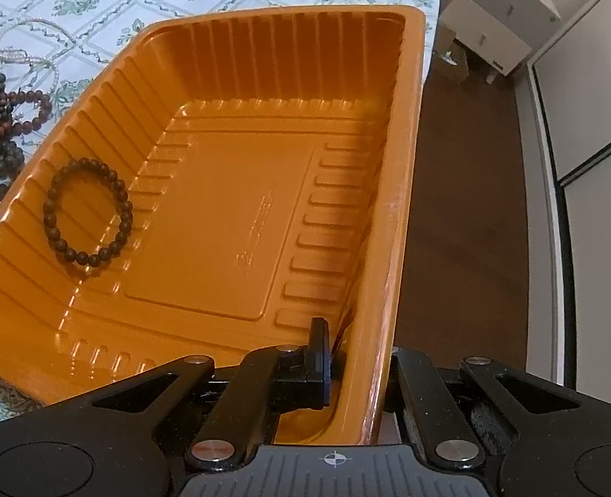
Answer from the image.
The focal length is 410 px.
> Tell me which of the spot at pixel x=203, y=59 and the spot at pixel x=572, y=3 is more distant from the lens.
The spot at pixel x=572, y=3.
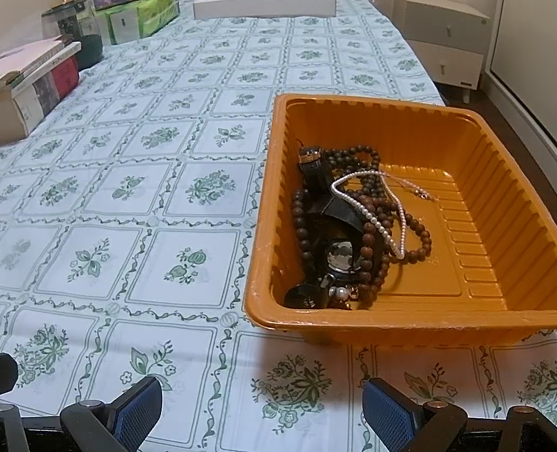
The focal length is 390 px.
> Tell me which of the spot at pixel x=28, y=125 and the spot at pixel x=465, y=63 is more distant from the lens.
The spot at pixel x=465, y=63.
